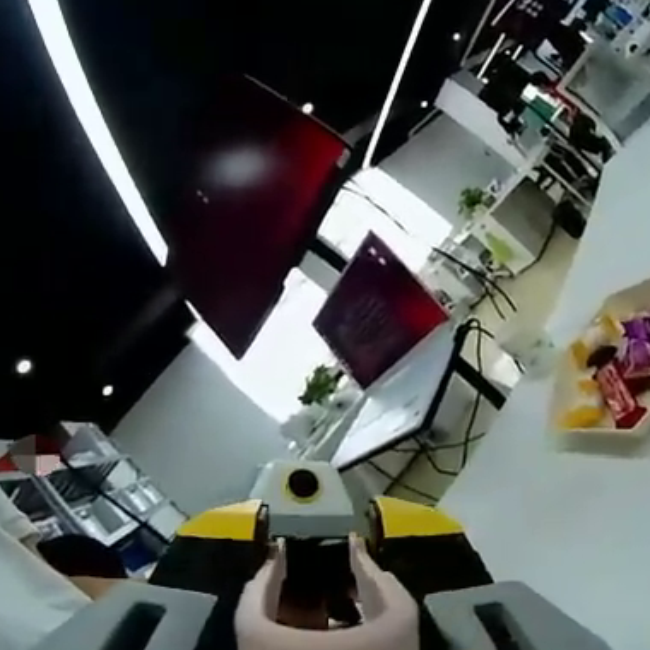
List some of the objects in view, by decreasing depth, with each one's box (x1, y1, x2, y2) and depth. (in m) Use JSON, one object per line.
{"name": "green potted plant", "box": [458, 186, 494, 217], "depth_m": 3.751}
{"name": "green potted plant", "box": [299, 364, 342, 407], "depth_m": 2.666}
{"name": "large red display screen", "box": [313, 233, 448, 388], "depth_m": 0.754}
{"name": "large red display screen", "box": [164, 77, 349, 358], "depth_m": 0.611}
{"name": "yellow wrapped candy", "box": [563, 405, 606, 429], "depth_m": 0.274}

